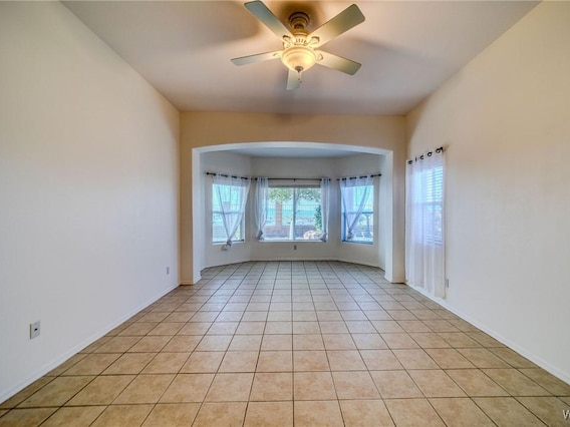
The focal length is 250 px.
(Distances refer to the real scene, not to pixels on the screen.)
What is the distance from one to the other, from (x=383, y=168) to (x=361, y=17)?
3938 millimetres

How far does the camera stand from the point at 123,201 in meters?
2.88

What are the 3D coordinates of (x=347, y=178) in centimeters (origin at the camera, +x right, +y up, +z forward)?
(155, 84, 609)

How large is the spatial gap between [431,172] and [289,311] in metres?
2.62

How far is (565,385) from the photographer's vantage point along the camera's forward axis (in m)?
1.67

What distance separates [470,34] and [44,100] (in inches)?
140

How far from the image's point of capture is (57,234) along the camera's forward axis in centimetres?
207

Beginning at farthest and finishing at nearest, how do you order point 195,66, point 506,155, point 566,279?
point 195,66 > point 506,155 > point 566,279

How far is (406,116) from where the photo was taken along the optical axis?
4.10m

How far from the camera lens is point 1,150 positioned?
66.4 inches

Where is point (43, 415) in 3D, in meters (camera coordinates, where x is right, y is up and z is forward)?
(-1.45, -1.22, 1.62)

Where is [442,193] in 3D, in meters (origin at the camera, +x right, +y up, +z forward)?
(1.98, 0.24, 3.08)

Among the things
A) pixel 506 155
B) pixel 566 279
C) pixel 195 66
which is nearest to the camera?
pixel 566 279

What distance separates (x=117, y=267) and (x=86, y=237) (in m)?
0.55

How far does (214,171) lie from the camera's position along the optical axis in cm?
568

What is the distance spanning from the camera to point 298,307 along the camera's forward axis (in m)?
3.27

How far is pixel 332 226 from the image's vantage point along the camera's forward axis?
6425 mm

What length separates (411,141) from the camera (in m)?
3.97

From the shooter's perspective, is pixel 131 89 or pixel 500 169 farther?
pixel 131 89

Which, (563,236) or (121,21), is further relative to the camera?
(121,21)

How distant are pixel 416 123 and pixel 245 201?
13.1 ft

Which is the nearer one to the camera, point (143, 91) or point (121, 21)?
point (121, 21)

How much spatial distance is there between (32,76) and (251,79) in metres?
1.93
